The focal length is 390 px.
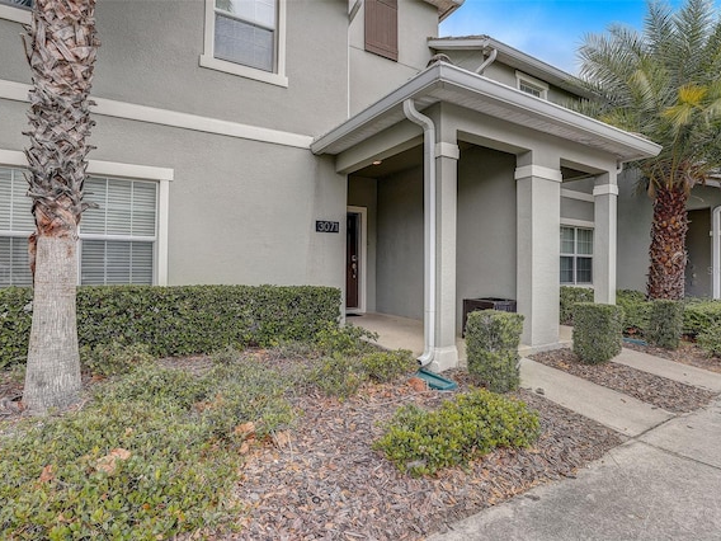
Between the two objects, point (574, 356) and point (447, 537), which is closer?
point (447, 537)

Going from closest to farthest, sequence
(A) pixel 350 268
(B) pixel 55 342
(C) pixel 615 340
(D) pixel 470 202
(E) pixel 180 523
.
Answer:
(E) pixel 180 523 → (B) pixel 55 342 → (C) pixel 615 340 → (D) pixel 470 202 → (A) pixel 350 268

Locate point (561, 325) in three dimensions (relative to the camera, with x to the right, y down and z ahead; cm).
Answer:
(447, 123, 881)

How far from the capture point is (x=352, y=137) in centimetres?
621

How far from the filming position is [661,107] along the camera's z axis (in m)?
8.07

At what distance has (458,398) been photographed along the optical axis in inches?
137

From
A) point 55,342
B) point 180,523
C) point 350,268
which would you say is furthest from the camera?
point 350,268

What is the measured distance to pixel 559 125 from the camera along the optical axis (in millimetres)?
5872

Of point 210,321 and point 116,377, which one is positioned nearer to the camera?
point 116,377

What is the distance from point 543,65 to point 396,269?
263 inches

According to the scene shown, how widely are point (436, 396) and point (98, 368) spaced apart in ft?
12.2

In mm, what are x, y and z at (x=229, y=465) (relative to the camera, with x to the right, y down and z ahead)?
(-867, 1283, 2520)

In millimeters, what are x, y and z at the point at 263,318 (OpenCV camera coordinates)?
(-1476, 722, 5816)

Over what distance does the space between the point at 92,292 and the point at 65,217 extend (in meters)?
1.43

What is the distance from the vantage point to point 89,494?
1.93m

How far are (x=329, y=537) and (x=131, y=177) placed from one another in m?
5.34

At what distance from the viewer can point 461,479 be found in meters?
2.83

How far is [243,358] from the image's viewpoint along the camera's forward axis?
5.10 meters

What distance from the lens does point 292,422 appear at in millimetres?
3269

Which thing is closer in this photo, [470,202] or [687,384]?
[687,384]

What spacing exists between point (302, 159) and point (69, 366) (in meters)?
4.71

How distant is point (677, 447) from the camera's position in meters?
3.71

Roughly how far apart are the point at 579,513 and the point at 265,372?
9.99 feet
